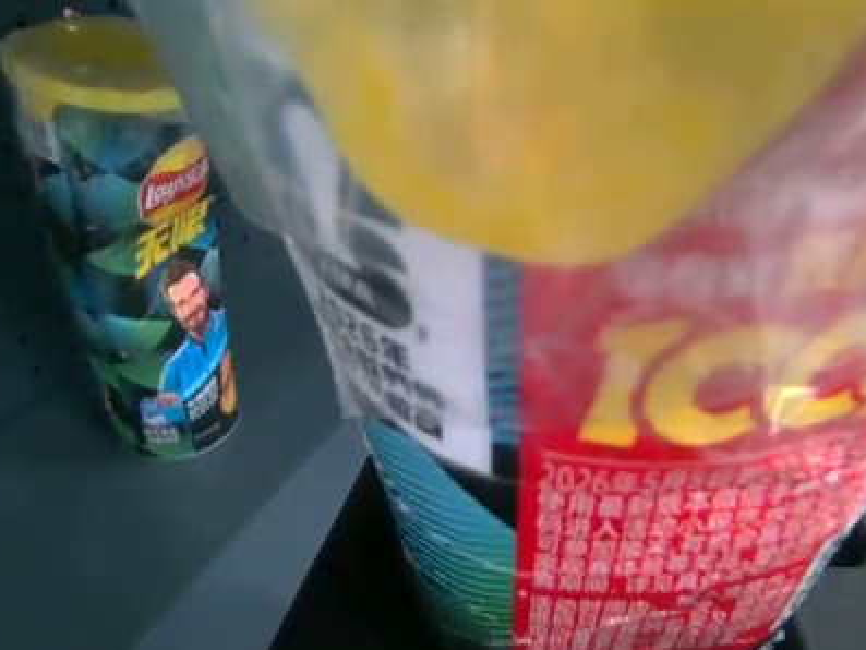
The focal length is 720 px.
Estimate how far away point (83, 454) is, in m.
0.37
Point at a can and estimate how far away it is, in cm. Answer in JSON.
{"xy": [118, 158], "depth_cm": 27.4}
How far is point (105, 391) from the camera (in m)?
0.35
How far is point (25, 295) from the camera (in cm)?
36.1
